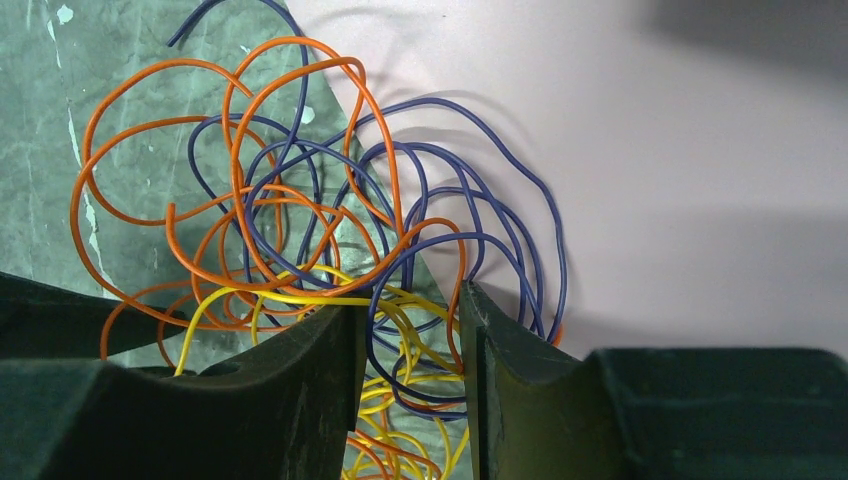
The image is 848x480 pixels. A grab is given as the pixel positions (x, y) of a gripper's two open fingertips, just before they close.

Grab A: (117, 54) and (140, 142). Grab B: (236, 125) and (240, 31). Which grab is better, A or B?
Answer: B

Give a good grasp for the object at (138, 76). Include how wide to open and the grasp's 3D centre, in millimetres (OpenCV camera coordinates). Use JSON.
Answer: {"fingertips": [[223, 98], [231, 38]], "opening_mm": 21, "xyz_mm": [-72, -59, 151]}

